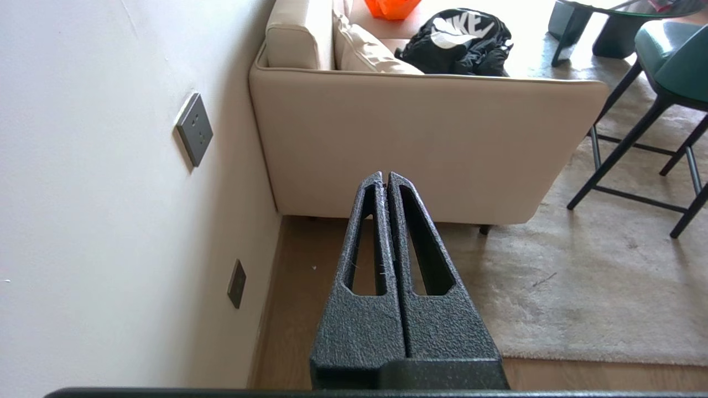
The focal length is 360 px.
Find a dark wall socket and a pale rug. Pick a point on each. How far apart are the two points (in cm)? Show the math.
Dark wall socket: at (237, 283), depth ~ 80.1 cm
Pale rug: at (588, 286), depth ~ 121.8 cm
Difference across the image ~ 106.0 cm
Depth difference = 121.8 - 80.1 = 41.7 cm
Distance = sqrt(difference across the image**2 + depth difference**2) = sqrt(106.0**2 + 41.7**2) = 113.9 cm
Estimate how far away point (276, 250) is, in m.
1.211
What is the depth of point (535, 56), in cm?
225.9
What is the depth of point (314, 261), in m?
1.260
